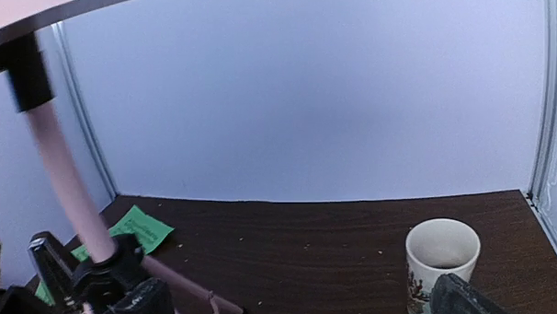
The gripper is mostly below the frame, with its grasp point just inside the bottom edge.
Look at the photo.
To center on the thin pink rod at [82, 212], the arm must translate left.
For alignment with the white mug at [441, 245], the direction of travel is right.
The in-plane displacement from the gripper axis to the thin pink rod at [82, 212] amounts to 14.0 cm left and 2.5 cm down.
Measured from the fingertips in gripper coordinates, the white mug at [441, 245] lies 19.2 cm right, 20.0 cm down and 21.9 cm forward.
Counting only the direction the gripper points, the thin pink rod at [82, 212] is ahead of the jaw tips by 6.7 cm.
